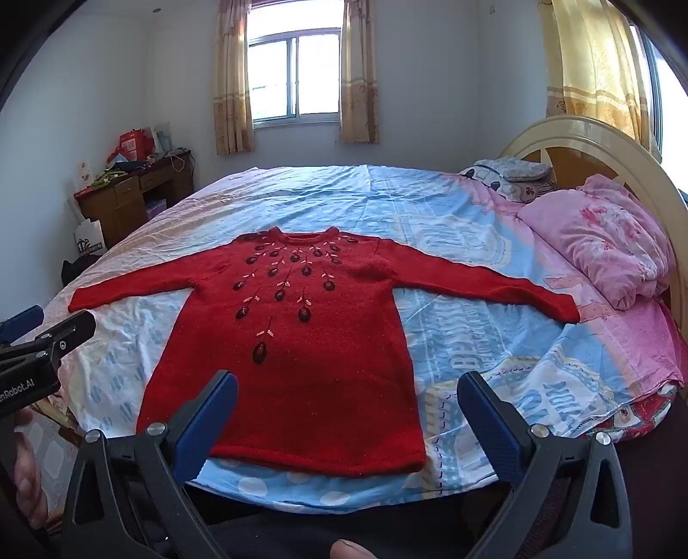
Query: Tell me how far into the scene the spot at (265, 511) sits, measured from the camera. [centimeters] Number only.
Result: 19.0
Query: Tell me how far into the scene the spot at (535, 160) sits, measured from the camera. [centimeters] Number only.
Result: 109.5
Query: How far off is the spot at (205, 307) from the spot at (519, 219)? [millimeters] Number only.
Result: 996
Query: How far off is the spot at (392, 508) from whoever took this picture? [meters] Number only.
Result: 0.197
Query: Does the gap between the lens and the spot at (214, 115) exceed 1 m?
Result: Yes.
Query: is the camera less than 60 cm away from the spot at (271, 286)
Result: Yes.
